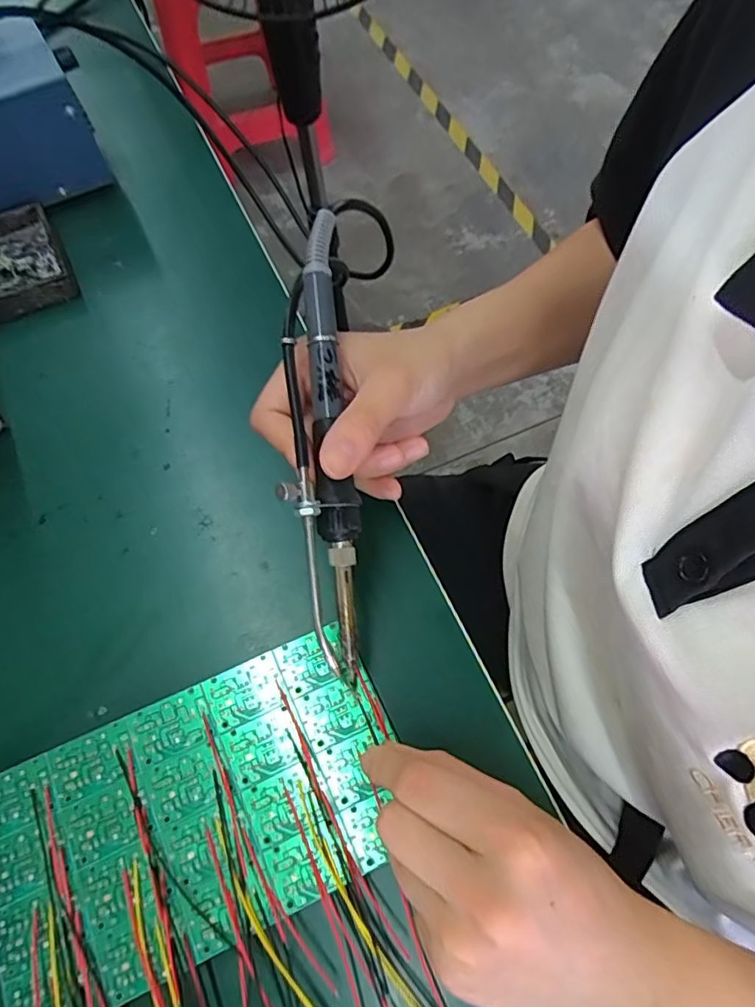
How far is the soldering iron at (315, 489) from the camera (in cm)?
24.4
